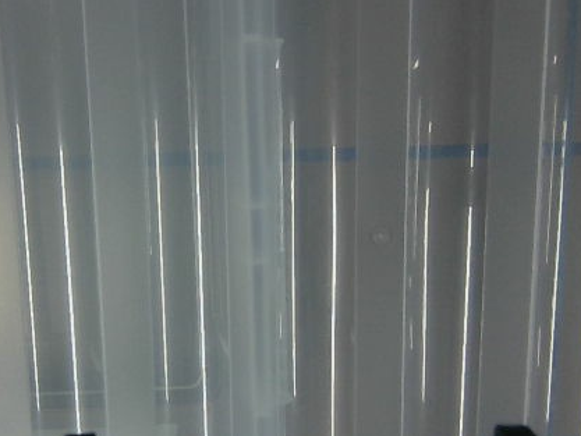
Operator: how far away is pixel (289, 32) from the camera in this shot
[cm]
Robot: 46.9
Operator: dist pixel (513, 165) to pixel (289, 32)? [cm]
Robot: 19.6
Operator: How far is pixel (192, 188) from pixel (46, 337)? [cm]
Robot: 16.2
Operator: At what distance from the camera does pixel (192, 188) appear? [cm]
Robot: 47.9
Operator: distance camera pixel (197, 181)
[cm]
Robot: 47.8
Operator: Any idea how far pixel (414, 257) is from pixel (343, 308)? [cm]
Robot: 6.8
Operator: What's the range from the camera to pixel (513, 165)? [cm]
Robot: 50.2
